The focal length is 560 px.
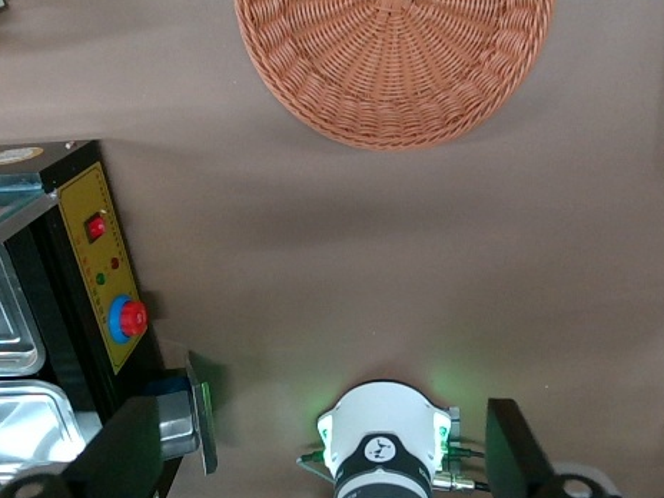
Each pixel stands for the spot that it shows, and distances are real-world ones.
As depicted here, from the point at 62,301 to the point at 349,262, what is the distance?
0.32m

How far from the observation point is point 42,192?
54.5 cm

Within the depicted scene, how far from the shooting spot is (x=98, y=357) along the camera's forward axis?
25.14 inches

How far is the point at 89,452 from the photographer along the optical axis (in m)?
0.12

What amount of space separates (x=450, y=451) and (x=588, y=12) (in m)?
0.60

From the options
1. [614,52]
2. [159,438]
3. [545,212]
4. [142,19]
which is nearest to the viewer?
[159,438]

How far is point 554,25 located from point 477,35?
80 millimetres

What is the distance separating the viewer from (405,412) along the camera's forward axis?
0.72 m

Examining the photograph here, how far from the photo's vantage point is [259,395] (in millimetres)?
804

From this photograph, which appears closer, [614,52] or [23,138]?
[614,52]

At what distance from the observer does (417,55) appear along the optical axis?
1.826ft

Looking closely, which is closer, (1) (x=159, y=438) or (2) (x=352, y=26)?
(1) (x=159, y=438)

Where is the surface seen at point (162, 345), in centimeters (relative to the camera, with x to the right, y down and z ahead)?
(-23.0, 13.1, 77.9)

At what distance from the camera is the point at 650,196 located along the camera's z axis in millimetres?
610

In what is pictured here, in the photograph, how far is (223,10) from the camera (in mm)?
569

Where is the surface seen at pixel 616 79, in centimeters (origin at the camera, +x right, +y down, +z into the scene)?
(29.8, -17.8, 55.6)

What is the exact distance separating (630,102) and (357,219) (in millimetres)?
327
